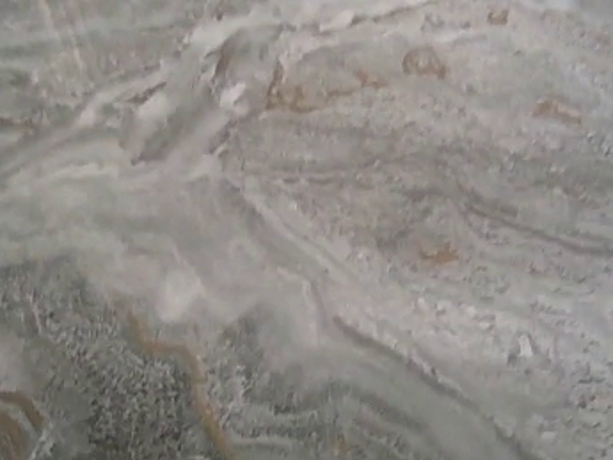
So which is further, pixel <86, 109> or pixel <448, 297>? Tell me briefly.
Pixel <86, 109>, by depth.
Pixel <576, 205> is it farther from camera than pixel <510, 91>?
no
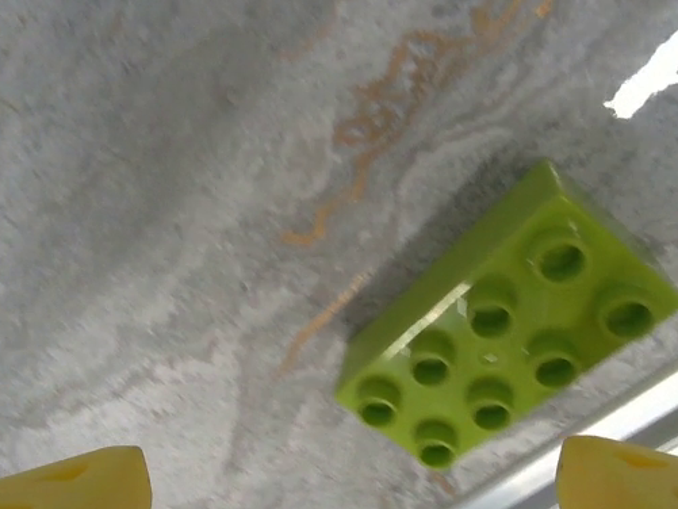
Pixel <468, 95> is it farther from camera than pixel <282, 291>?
no
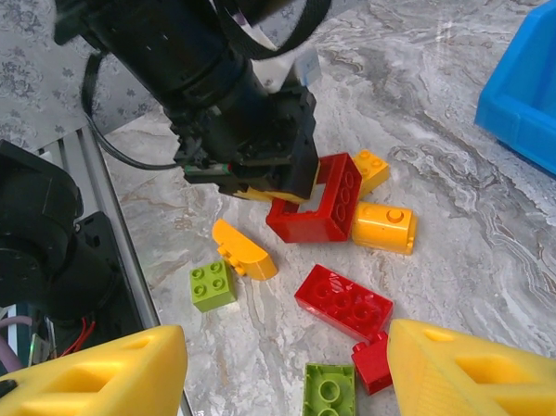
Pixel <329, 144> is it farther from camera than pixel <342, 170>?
yes
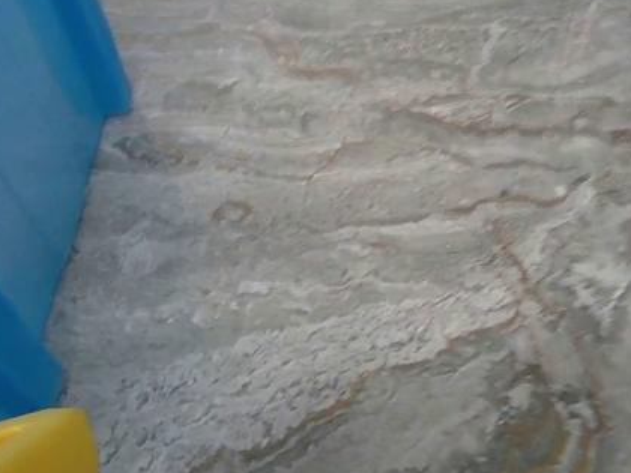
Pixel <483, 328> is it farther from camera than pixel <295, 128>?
no
